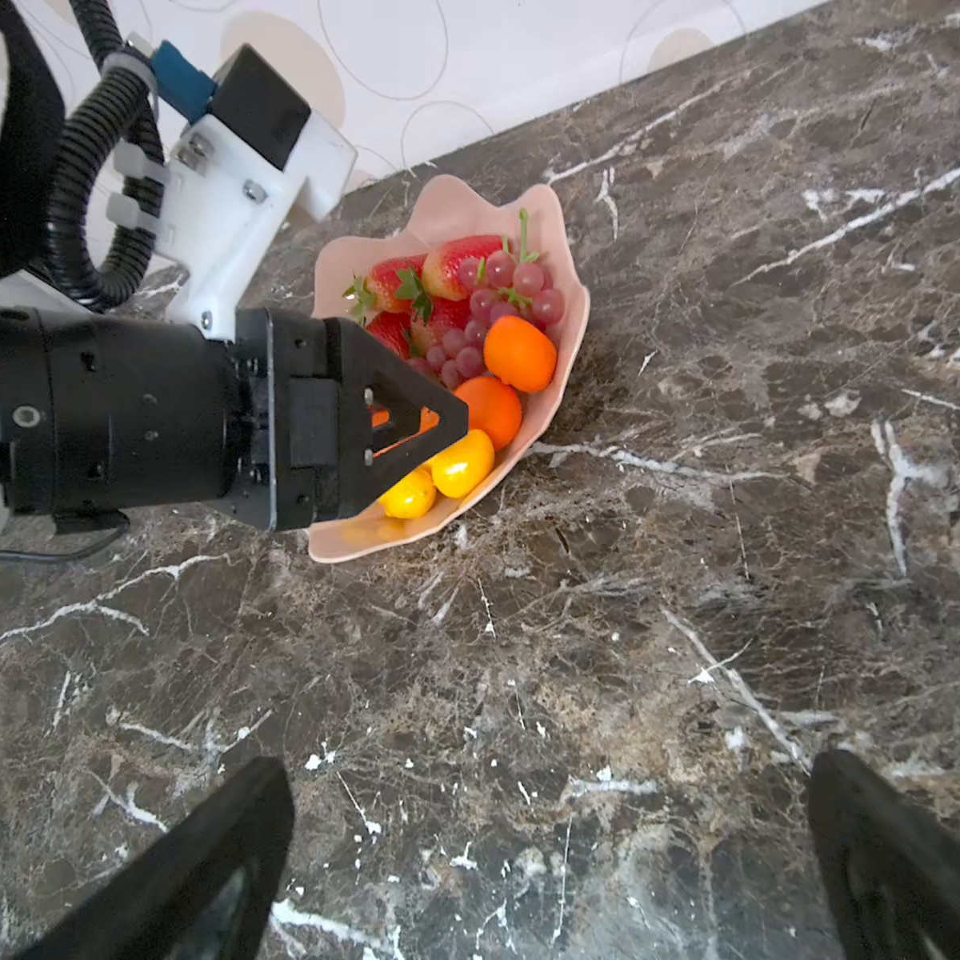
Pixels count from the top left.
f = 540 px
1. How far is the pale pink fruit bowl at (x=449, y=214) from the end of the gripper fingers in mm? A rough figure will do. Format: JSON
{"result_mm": 364}
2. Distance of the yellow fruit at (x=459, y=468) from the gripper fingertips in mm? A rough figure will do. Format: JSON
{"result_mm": 202}
